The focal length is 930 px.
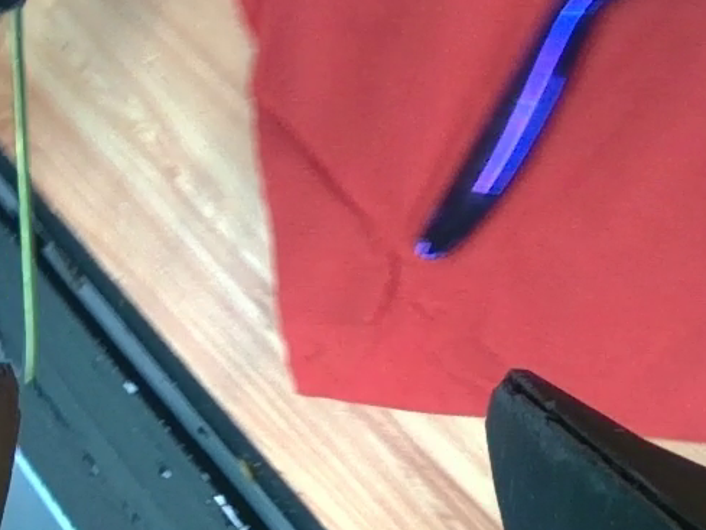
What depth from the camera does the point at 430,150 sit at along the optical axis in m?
0.300

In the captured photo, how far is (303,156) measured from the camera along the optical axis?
0.334 m

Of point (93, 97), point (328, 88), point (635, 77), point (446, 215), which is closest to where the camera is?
point (635, 77)

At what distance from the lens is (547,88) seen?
0.884ft

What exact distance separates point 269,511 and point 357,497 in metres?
0.059

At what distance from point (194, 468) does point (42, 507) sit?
0.151 metres

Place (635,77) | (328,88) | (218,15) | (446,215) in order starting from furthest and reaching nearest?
(218,15) → (328,88) → (446,215) → (635,77)

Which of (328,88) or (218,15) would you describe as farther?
(218,15)

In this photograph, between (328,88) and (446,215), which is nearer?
(446,215)

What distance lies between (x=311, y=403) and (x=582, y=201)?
5.68 inches

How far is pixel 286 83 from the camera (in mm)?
331

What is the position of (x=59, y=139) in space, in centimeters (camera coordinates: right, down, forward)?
(-14.2, -6.1, 43.7)

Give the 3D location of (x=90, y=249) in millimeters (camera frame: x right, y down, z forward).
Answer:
(-129, -8, 445)

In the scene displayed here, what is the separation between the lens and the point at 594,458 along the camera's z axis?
0.106 m

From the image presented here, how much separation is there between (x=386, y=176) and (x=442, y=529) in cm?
12.8

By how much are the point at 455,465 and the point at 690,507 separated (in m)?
0.241

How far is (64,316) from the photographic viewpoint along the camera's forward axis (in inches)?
18.44

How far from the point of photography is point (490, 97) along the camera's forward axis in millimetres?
282

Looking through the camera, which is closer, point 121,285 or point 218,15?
point 218,15

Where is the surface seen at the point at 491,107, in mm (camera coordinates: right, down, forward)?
(40, -47, 283)

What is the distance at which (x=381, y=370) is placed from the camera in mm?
334

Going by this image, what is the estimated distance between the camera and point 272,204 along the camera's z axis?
1.132ft

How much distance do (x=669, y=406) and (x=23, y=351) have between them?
0.351 m
